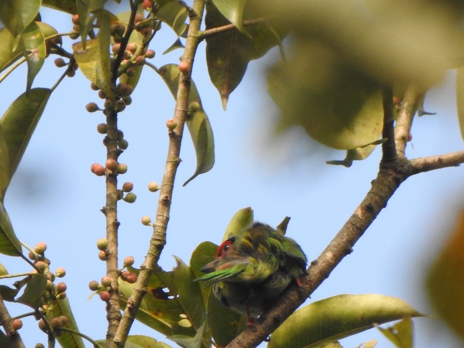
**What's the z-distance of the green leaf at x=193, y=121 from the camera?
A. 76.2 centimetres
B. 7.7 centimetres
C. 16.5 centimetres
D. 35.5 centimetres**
A

